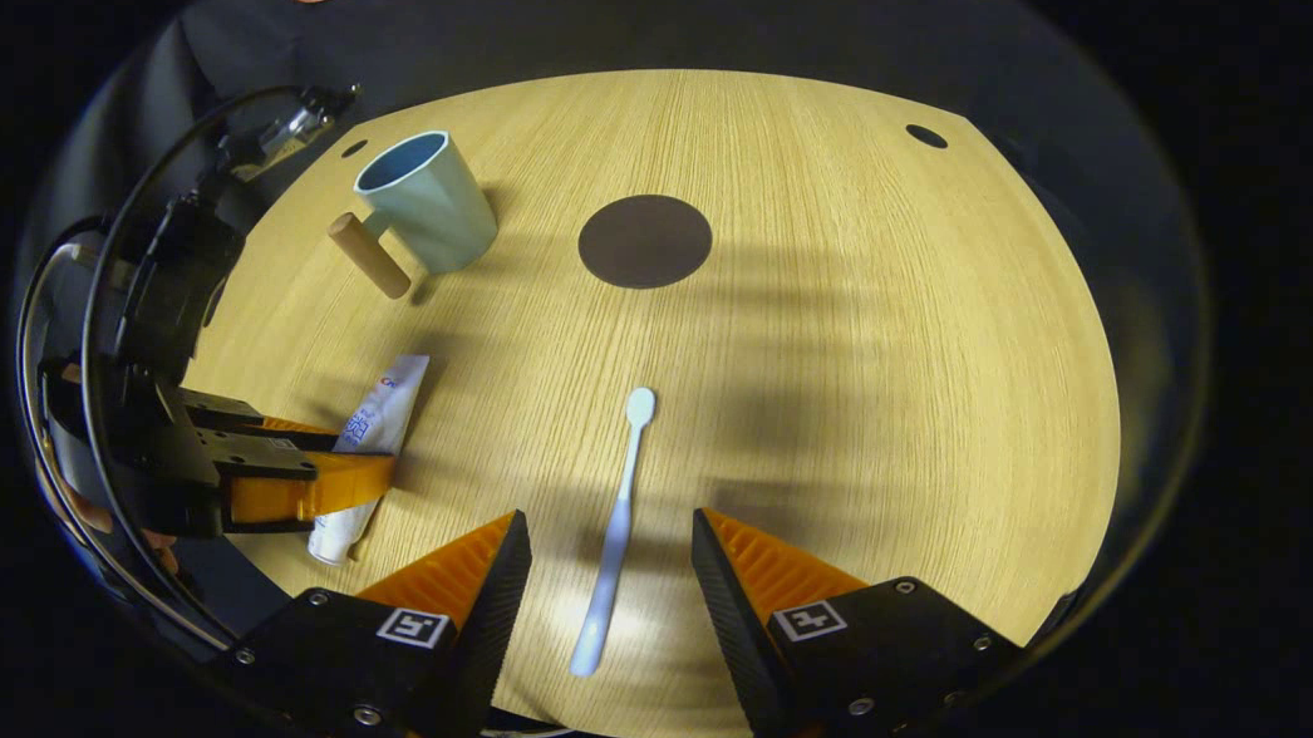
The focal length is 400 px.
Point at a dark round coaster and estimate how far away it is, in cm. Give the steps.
Position in the image: (649, 234)
Edges: (579, 241), (711, 241)
Size in pixels = 711 - 579 = 132 px
Physical size ≈ 8.6 cm
Depth = focal length * physical size / size in pixels = 400 * 8.6 / 132 = 26.1 cm
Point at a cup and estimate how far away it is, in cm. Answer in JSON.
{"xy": [414, 181], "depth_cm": 19.8}
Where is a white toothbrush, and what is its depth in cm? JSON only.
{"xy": [638, 409], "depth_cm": 19.1}
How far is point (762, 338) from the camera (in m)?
0.201
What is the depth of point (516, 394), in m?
0.212
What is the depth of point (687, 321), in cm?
21.4
